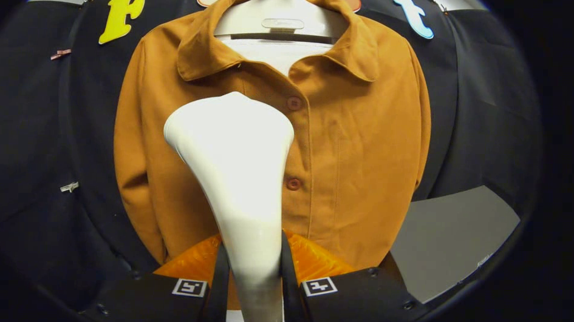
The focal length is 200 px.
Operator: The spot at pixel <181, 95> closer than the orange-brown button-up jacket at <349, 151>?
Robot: Yes
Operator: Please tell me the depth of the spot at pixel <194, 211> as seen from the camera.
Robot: The spot at pixel <194, 211> appears at a camera distance of 20.3 cm.
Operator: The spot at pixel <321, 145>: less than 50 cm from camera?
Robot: Yes
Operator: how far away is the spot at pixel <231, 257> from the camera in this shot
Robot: The depth of the spot at pixel <231, 257> is 10.3 cm.
